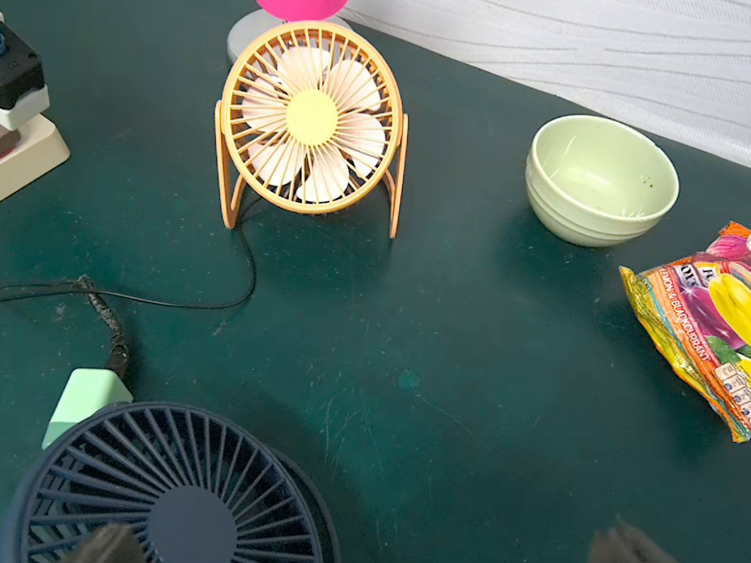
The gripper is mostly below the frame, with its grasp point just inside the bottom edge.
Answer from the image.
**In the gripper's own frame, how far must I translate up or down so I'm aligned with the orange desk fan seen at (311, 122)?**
Go 3.0 cm up.

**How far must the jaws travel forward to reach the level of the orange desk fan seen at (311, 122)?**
The orange desk fan seen at (311, 122): 30.7 cm.

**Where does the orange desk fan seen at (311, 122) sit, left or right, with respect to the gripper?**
Left, no doubt.

